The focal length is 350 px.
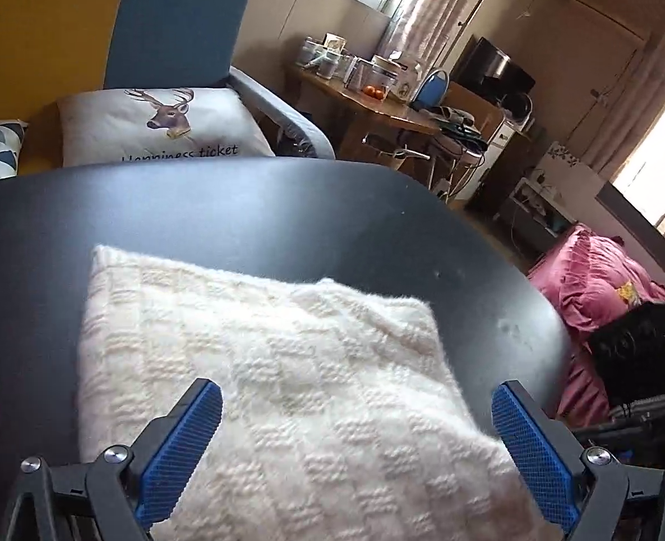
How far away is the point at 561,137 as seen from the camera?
2140mm

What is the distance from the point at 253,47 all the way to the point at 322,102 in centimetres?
44.3

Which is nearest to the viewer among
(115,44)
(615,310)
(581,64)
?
(115,44)

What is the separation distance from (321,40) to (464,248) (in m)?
1.171

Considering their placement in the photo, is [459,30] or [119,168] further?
[459,30]

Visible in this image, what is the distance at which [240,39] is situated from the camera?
1015mm

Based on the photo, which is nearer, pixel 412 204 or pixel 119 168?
pixel 119 168

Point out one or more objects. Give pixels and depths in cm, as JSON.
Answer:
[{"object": "black table", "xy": [244, 213], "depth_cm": 38.5}, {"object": "deer", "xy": [166, 123], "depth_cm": 62.5}, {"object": "cluttered wooden desk", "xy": [379, 107], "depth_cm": 109.6}]

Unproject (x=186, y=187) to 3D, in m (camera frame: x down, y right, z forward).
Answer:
(-0.098, -0.174, 0.377)

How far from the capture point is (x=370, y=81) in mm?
1184

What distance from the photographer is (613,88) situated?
1.714m

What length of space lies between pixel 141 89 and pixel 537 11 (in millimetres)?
2869

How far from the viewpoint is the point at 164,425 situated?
0.084 metres

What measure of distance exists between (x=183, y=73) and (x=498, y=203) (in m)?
2.344

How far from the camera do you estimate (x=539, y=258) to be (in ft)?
7.134

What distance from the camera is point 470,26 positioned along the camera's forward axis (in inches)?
63.11

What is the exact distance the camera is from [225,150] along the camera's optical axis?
28.36 inches

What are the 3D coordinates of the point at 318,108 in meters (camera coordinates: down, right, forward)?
(-0.726, -0.072, 1.431)
